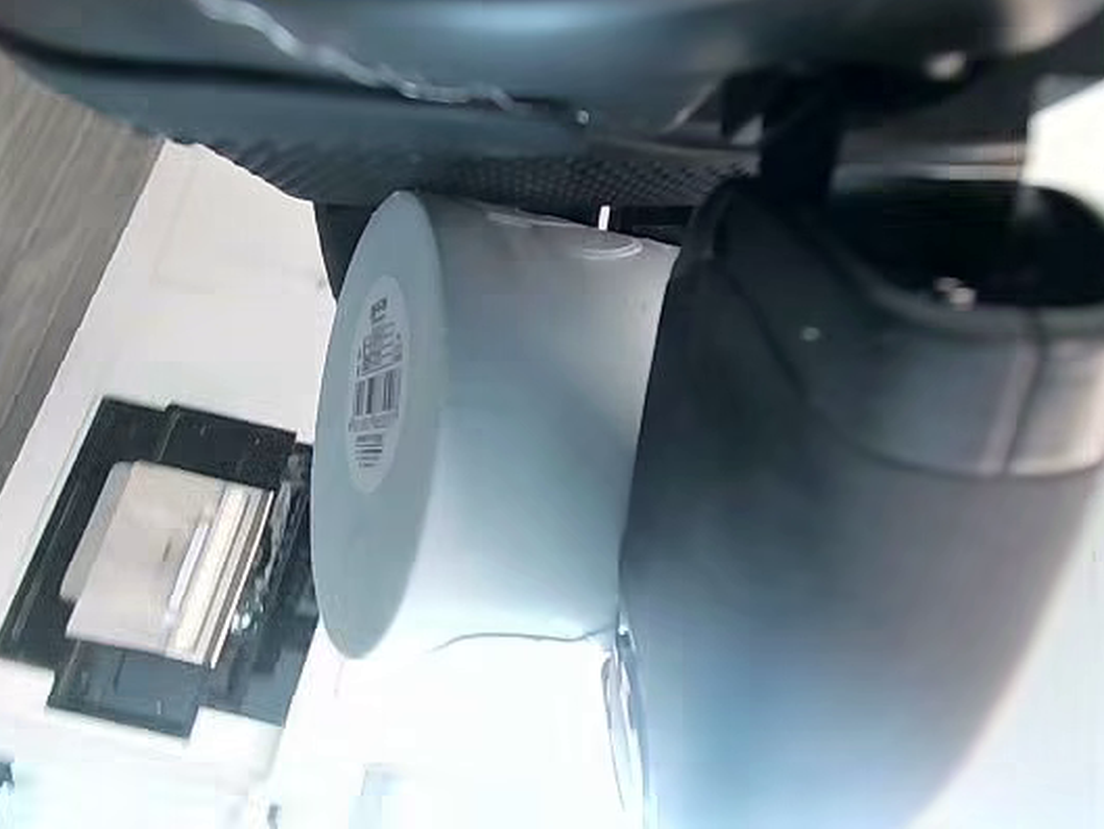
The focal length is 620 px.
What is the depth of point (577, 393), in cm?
7.6
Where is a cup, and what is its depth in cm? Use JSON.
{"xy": [483, 435], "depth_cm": 7.2}
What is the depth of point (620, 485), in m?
0.07
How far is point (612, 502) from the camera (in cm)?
7.4
